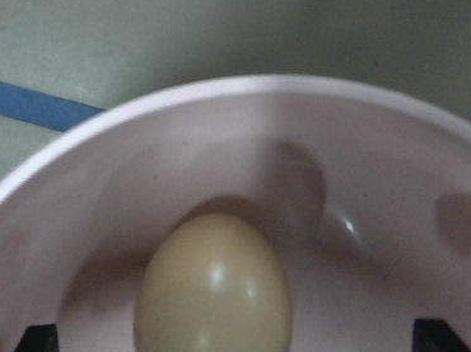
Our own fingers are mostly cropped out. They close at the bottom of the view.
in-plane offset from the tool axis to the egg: left 0.5cm / up 1.4cm
